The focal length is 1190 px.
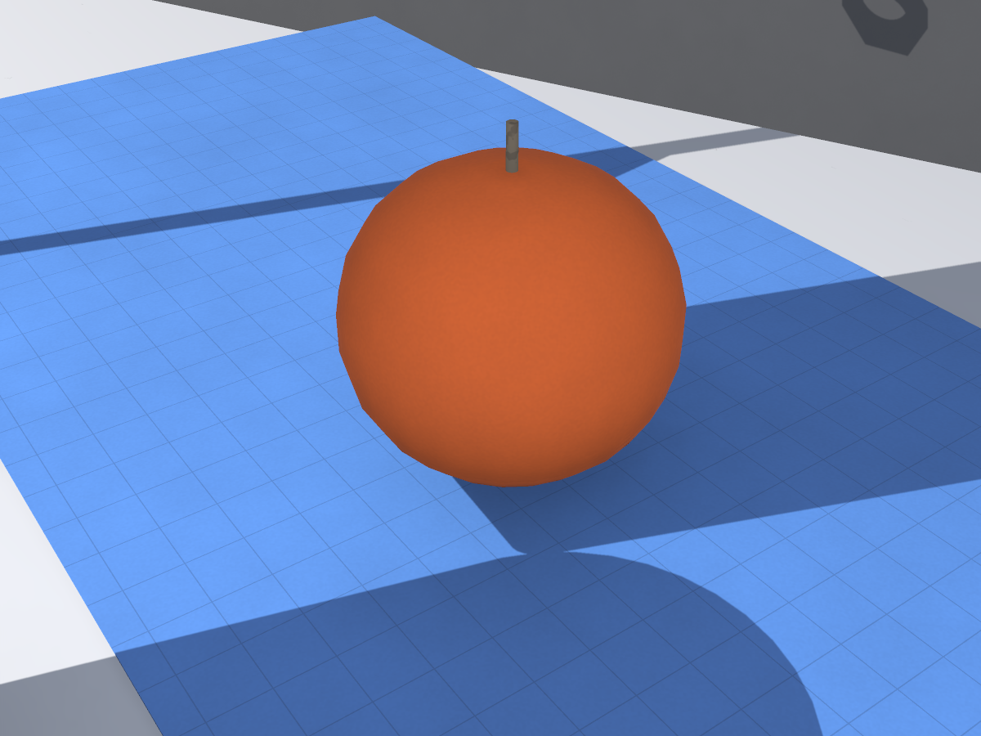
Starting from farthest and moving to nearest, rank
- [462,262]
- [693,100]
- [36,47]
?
[693,100] → [36,47] → [462,262]

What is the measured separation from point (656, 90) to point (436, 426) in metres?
0.55

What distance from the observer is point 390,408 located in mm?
235

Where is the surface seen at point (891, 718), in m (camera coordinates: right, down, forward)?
(0.071, 0.062, 0.210)

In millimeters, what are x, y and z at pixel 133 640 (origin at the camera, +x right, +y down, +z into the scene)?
(-68, 52, 225)

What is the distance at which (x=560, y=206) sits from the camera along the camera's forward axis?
0.23 m

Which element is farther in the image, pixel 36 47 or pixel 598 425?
pixel 36 47

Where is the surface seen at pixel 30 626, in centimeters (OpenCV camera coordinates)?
(-8.9, 5.0, 22.9)

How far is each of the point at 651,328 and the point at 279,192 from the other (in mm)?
187

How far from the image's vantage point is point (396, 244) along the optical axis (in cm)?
23.0

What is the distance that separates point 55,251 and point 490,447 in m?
0.18

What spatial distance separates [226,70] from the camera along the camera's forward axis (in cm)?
47.0

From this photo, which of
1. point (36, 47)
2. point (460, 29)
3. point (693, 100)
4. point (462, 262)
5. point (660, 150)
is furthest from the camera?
point (460, 29)

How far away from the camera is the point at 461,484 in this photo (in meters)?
0.26

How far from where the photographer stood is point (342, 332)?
0.24 m

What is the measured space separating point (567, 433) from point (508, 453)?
0.01 m

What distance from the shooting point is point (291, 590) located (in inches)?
9.28

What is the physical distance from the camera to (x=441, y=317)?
0.22 meters

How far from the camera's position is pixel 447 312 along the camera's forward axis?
221 mm

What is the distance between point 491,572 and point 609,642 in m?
0.03

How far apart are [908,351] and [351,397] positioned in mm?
143

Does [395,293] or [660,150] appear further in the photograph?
[660,150]

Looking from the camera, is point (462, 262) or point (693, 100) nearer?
point (462, 262)
